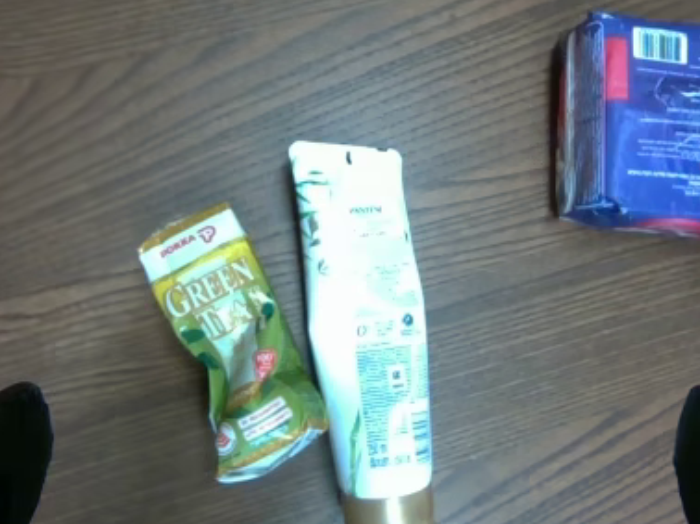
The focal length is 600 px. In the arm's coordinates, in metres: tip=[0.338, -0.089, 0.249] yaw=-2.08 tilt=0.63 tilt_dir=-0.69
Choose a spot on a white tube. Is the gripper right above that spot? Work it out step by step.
White tube: pixel (365, 308)
Going straight down, the gripper lands at: (296, 340)
Error right in the image ≈ 0.036 m
Error up in the image ≈ 0.016 m
Image right, in the arm's axes = (cos(yaw), sin(yaw)) = (cos(-2.08), sin(-2.08)) = (-0.487, -0.873)
Image up, in the arm's axes = (-sin(yaw), cos(yaw)) = (0.873, -0.487)
Move = error right × image right + error up × image up = 0.036 × (-0.487, -0.873) + 0.016 × (0.873, -0.487) = (-0.004, -0.039) m
Goal = tip + move = (0.338, -0.089) + (-0.004, -0.039) = (0.334, -0.128) m
Distance to move = √((-0.004)² + (-0.039)²) = 0.039 m
Lined up (within 0.02 m)? 0.039 ≥ 0.02, so no
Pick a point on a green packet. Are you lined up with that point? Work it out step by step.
Green packet: pixel (213, 295)
Going straight down, the gripper lands at: (296, 340)
Error right in the image ≈ -0.042 m
Error up in the image ≈ 0.021 m
Image right, in the arm's axes = (cos(yaw), sin(yaw)) = (cos(-2.08), sin(-2.08)) = (-0.487, -0.873)
Image up, in the arm's axes = (-sin(yaw), cos(yaw)) = (0.873, -0.487)
Move = error right × image right + error up × image up = -0.042 × (-0.487, -0.873) + 0.021 × (0.873, -0.487) = (0.039, 0.026) m
Goal = tip + move = (0.338, -0.089) + (0.039, 0.026) = (0.377, -0.063) m
Distance to move = √(0.039² + 0.026²) = 0.047 m
Lined up (within 0.02 m)? 0.047 ≥ 0.02, so no
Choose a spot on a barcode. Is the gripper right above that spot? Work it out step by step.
Barcode: pixel (658, 45)
Going straight down, the gripper lands at: (296, 340)
Error right in the image ≈ 0.199 m
Error up in the image ≈ 0.164 m
Image right, in the arm's axes = (cos(yaw), sin(yaw)) = (cos(-2.08), sin(-2.08)) = (-0.487, -0.873)
Image up, in the arm's axes = (-sin(yaw), cos(yaw)) = (0.873, -0.487)
Move = error right × image right + error up × image up = 0.199 × (-0.487, -0.873) + 0.164 × (0.873, -0.487) = (0.046, -0.254) m
Goal = tip + move = (0.338, -0.089) + (0.046, -0.254) = (0.384, -0.343) m
Distance to move = √(0.046² + (-0.254)²) = 0.258 m
Lined up (within 0.02 m)? 0.258 ≥ 0.02, so no
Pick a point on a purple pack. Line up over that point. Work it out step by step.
Purple pack: pixel (662, 173)
Going straight down, the gripper lands at: (296, 340)
Error right in the image ≈ 0.195 m
Error up in the image ≈ 0.089 m
Image right, in the arm's axes = (cos(yaw), sin(yaw)) = (cos(-2.08), sin(-2.08)) = (-0.487, -0.873)
Image up, in the arm's axes = (-sin(yaw), cos(yaw)) = (0.873, -0.487)
Move = error right × image right + error up × image up = 0.195 × (-0.487, -0.873) + 0.089 × (0.873, -0.487) = (-0.017, -0.214) m
Goal = tip + move = (0.338, -0.089) + (-0.017, -0.214) = (0.321, -0.303) m
Distance to move = √((-0.017)² + (-0.214)²) = 0.215 m
Lined up already (within 0.02 m)? 0.215 ≥ 0.02, so no
